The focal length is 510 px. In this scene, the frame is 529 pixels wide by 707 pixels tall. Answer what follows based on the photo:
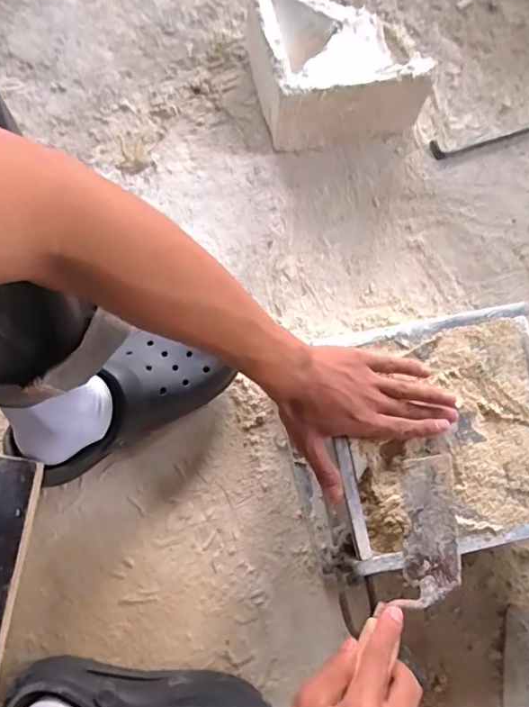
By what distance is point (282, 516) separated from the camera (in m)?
0.594

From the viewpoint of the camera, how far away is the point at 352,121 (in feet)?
2.244

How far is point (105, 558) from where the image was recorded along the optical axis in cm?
55.2

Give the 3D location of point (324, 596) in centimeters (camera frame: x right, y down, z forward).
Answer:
(6.9, 28.3, 57.8)

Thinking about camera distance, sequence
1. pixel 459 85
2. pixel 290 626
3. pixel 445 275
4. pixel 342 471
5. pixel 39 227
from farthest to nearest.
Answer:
pixel 459 85 → pixel 445 275 → pixel 290 626 → pixel 342 471 → pixel 39 227

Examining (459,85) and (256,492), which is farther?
(459,85)

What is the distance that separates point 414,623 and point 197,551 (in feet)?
0.859

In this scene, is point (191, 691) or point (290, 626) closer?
point (191, 691)

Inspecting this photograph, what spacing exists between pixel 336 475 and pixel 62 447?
10.58 inches

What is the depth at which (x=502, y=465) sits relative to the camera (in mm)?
500

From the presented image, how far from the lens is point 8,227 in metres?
0.223

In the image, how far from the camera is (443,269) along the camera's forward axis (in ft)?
2.273

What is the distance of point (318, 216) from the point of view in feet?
2.245

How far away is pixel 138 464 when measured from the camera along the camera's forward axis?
0.581 metres

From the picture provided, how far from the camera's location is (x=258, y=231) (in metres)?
0.672

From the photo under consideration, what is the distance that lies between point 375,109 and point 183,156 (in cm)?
25.5

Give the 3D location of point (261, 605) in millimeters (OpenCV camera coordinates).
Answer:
(-4, 289, 566)

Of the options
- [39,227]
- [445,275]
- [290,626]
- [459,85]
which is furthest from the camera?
[459,85]

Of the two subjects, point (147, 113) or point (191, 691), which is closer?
point (191, 691)

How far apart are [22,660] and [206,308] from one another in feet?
1.523

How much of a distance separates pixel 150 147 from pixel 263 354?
1.419 ft

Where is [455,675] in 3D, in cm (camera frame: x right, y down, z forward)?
(21.9, 36.9, 56.8)

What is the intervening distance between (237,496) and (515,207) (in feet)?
1.768
